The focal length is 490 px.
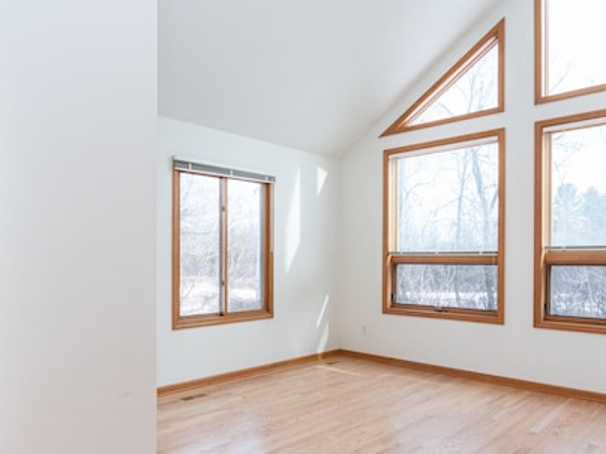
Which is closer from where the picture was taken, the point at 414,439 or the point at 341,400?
the point at 414,439

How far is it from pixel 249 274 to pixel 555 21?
11.7ft

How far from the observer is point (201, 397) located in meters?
3.92

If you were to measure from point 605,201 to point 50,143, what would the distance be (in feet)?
13.8

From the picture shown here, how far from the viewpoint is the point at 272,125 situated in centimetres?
478

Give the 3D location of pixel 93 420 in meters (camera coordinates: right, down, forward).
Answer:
(-0.85, 0.79, 1.85)

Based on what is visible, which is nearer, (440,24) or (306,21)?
(306,21)

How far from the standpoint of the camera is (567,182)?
4.45m

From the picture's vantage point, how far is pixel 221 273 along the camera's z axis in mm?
4608

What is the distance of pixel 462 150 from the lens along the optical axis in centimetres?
507

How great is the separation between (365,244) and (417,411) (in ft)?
7.38

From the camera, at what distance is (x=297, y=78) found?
436 centimetres

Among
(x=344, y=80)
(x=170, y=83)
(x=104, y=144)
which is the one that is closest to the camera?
(x=104, y=144)

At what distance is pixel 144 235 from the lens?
81.5 inches

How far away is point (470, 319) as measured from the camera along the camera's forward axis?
15.9ft

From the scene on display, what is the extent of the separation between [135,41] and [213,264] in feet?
8.93

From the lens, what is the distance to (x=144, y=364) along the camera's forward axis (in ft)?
6.70

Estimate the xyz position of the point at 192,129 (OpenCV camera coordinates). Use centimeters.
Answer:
(-99, -86, 430)

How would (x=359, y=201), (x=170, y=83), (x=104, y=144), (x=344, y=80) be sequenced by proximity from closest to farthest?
1. (x=104, y=144)
2. (x=170, y=83)
3. (x=344, y=80)
4. (x=359, y=201)

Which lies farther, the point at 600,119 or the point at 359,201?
the point at 359,201

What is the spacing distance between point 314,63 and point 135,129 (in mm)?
2544

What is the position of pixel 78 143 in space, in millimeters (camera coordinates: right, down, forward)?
(-897, -335, 1869)

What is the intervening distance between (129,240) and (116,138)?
434 mm
